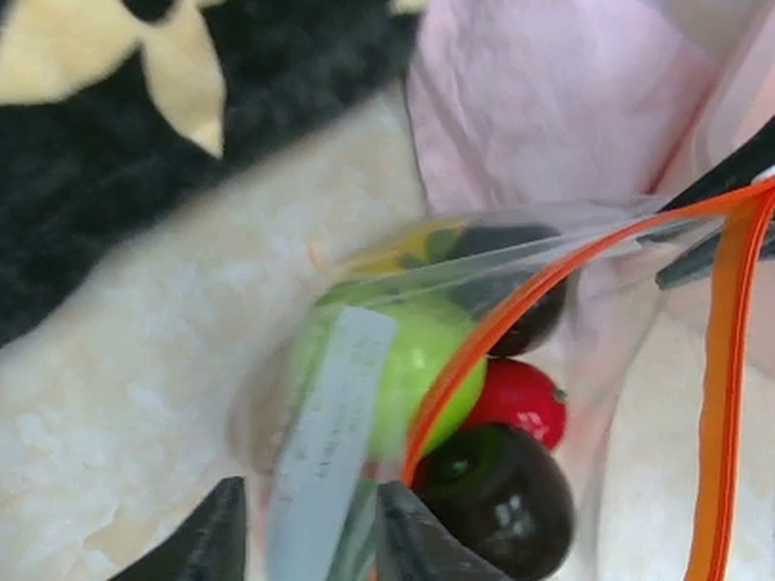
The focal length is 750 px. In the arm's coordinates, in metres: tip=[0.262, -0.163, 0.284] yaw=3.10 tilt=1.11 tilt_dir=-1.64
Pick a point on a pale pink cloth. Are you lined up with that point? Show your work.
Pale pink cloth: pixel (555, 86)
Where the gripper would land, going straight down: (294, 552)
Offset right in the picture ≈ 0.135 m
Offset up in the picture ≈ 0.240 m
Picture right, in the arm's axes = (cos(yaw), sin(yaw)) = (cos(3.10), sin(3.10)) = (-0.999, 0.042)
Picture up, in the arm's axes = (-sin(yaw), cos(yaw)) = (-0.042, -0.999)
Move = offset right * picture right + offset up * picture up = 0.135 * (-0.999, 0.042) + 0.240 * (-0.042, -0.999) = (-0.145, -0.234) m
New position = tip + move = (0.262, -0.163) + (-0.145, -0.234) = (0.117, -0.397) m
Distance to move = sqrt((-0.145)^2 + (-0.234)^2) = 0.275 m
Lined up (within 0.02 m)? 0.275 >= 0.02, so no
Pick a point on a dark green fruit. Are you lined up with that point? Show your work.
Dark green fruit: pixel (492, 482)
Where the gripper would land, going straight down: (294, 552)
Offset right in the picture ≈ 0.070 m
Offset up in the picture ≈ 0.020 m
Picture right, in the arm's axes = (cos(yaw), sin(yaw)) = (cos(3.10), sin(3.10)) = (-0.999, 0.042)
Picture up, in the arm's axes = (-sin(yaw), cos(yaw)) = (-0.042, -0.999)
Move = offset right * picture right + offset up * picture up = 0.070 * (-0.999, 0.042) + 0.020 * (-0.042, -0.999) = (-0.071, -0.017) m
New position = tip + move = (0.262, -0.163) + (-0.071, -0.017) = (0.191, -0.180) m
Distance to move = sqrt((-0.071)^2 + (-0.017)^2) = 0.073 m
Lined up (within 0.02 m)? 0.073 >= 0.02, so no
